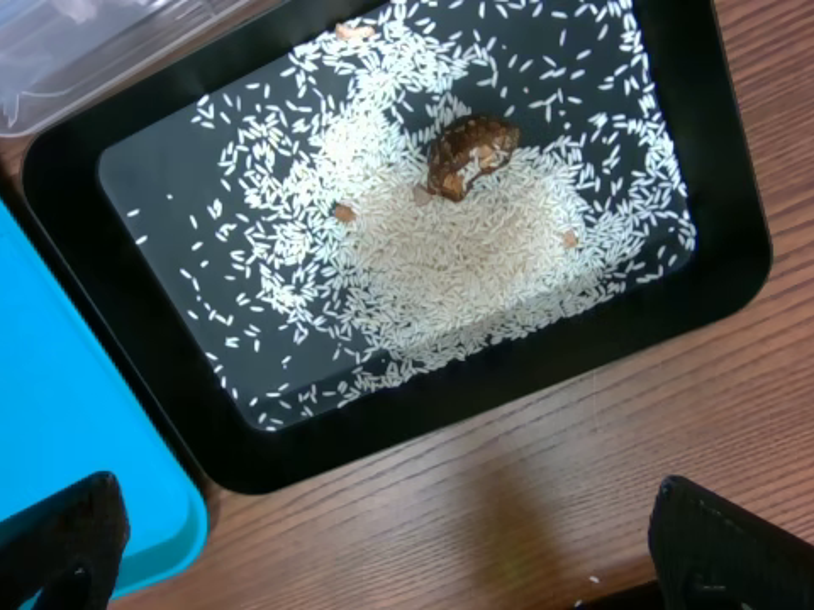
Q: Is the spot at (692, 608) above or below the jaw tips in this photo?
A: Below.
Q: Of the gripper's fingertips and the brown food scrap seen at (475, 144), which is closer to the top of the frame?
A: The brown food scrap seen at (475, 144).
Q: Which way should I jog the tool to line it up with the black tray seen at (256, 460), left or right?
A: Left.
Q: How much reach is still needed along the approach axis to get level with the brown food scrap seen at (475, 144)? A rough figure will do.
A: 0.16 m.
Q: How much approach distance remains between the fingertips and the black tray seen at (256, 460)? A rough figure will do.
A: 0.16 m.
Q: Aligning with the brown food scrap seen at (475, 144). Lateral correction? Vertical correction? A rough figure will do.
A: Right 0.04 m / up 0.04 m.
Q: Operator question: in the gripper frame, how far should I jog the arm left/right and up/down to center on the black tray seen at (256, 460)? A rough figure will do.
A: Left 0.07 m / down 0.12 m.
